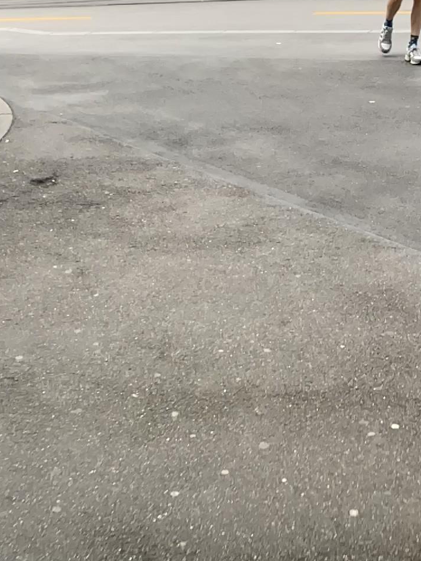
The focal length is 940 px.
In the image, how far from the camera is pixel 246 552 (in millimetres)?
2252

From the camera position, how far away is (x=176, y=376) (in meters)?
3.06

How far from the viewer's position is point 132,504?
2.43m

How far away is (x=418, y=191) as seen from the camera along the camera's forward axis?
4679mm

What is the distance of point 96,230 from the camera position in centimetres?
434

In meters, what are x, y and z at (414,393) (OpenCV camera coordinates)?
(0.62, 0.34, 2.93)

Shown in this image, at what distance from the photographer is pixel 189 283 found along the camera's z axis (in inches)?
148

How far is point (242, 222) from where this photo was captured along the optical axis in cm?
439

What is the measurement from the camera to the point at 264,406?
2.88 meters

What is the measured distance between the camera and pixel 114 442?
2.71 metres
